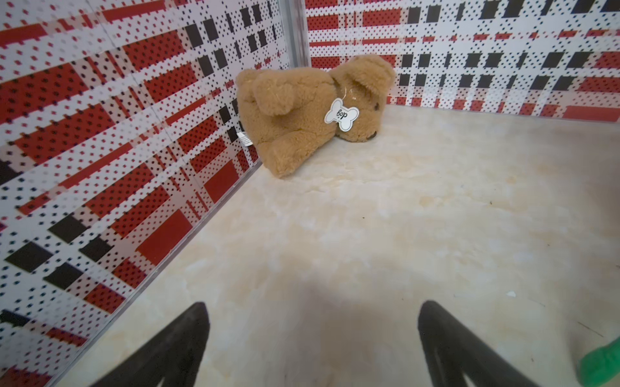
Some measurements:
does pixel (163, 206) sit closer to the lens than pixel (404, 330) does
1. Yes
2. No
2
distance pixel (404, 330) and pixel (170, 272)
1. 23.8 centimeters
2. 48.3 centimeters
1
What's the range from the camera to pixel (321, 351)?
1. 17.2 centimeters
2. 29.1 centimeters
1
